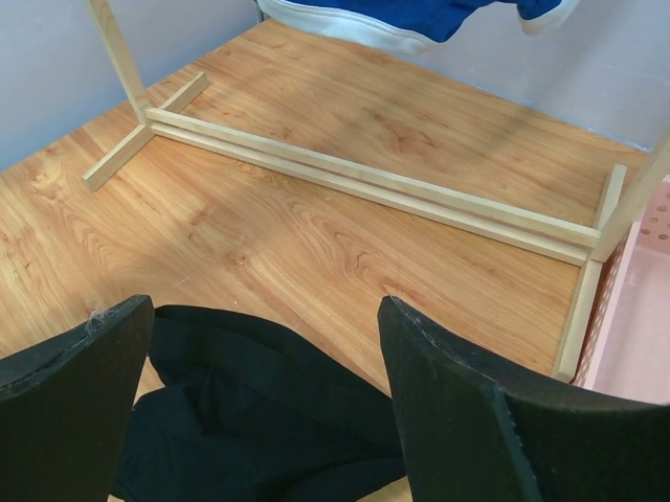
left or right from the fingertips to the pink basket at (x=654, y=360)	right
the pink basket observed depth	0.377 m
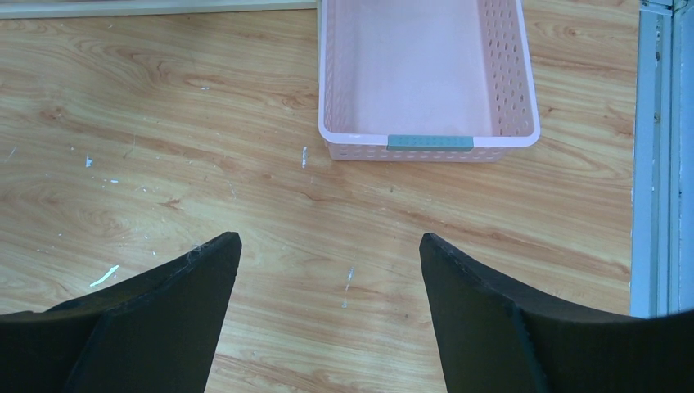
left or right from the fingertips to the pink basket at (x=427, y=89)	right
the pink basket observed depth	0.431 m
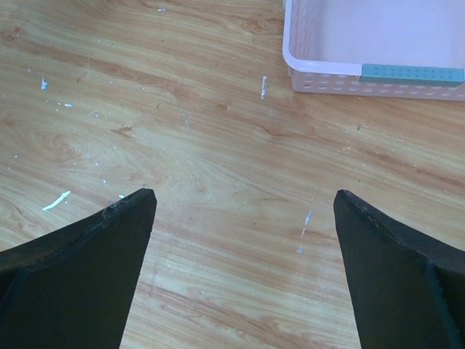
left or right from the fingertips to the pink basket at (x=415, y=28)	right
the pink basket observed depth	0.368 m
